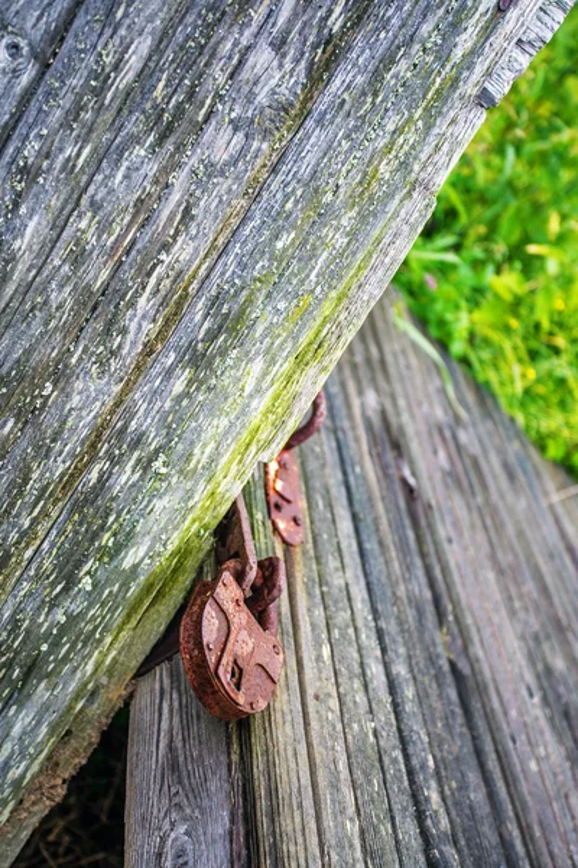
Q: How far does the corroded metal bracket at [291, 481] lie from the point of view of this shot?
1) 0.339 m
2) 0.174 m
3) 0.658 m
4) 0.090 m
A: 3) 0.658 m
